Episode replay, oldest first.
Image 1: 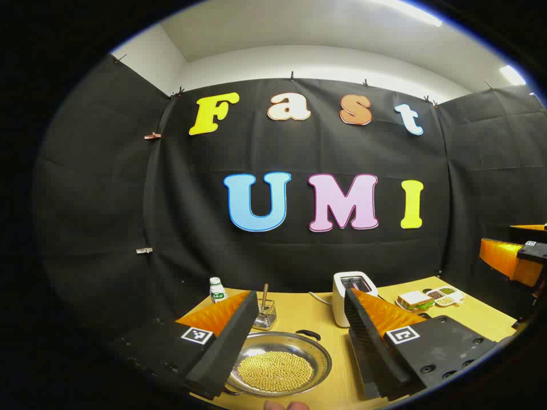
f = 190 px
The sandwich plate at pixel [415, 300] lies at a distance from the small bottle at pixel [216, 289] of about 70.7 cm.
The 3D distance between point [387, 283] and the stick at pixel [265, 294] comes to 74.3 cm.
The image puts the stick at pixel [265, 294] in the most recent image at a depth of 58.8 cm.
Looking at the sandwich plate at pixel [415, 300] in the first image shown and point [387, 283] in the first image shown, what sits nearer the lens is the sandwich plate at pixel [415, 300] in the first image shown.
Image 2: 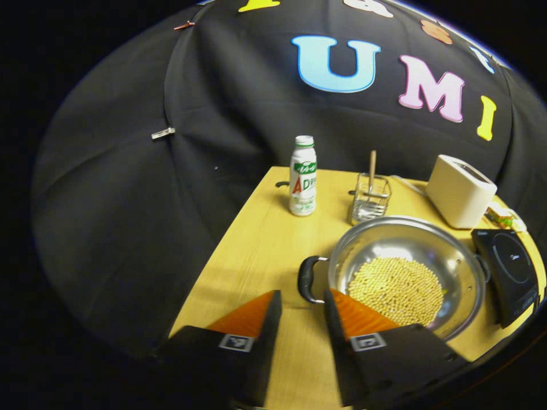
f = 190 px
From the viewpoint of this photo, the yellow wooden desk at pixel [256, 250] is 33.4 cm away.
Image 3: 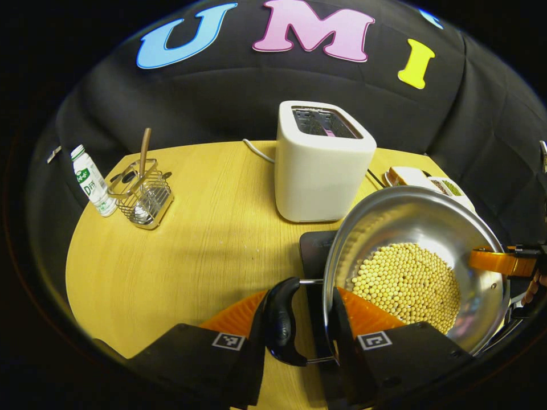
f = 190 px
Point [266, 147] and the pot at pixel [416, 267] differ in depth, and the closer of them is the pot at pixel [416, 267].
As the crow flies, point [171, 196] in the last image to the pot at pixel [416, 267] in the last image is 43.7 cm.
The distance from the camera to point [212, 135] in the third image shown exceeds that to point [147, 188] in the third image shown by 32.7 cm.
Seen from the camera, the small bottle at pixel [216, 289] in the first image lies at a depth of 54.8 cm.
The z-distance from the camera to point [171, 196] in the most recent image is 34.0 cm.
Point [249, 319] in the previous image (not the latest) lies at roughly 9.6 cm from the camera.
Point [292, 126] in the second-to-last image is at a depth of 64.0 cm.
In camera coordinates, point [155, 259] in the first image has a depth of 83.5 cm.
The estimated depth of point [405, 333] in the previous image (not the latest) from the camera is 5.1 cm.
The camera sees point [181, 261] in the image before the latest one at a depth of 65.0 cm.
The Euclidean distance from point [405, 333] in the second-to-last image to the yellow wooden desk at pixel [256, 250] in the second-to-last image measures 30.0 cm.
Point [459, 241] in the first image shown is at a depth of 67.3 cm.
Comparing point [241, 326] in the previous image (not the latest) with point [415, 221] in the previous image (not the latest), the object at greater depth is point [415, 221] in the previous image (not the latest).
